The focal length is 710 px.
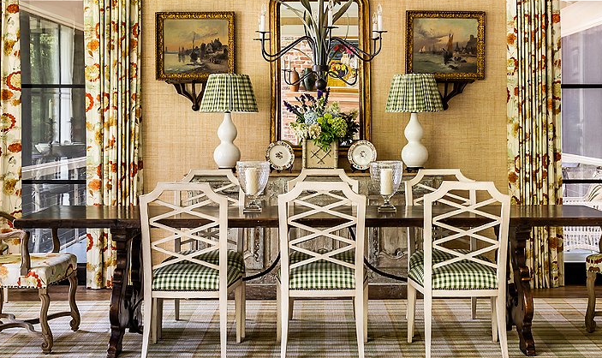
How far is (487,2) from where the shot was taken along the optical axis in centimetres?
581

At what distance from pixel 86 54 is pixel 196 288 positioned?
8.82 feet

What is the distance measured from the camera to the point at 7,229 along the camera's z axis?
228 inches

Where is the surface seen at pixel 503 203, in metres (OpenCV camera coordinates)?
(1.10, 0.13, 3.88)

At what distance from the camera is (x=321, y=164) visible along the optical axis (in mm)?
5609

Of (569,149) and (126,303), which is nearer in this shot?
(126,303)

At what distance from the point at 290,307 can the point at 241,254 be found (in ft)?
1.72

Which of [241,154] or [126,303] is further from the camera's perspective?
[241,154]

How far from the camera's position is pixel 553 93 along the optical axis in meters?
5.79

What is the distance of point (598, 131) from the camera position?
6012 mm

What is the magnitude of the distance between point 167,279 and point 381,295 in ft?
6.80

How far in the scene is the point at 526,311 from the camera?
407 centimetres

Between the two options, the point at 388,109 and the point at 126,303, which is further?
the point at 388,109

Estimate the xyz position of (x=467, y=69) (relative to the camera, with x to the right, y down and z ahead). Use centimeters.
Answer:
(137, -90, 579)

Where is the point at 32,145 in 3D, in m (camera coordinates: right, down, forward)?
(-2.25, -0.28, 5.98)

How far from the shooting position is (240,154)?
5.81 meters

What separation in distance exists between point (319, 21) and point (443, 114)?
2159 millimetres

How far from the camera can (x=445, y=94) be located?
585 centimetres

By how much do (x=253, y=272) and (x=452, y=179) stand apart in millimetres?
1725

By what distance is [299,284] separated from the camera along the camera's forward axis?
393 centimetres

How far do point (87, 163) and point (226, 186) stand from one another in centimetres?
135
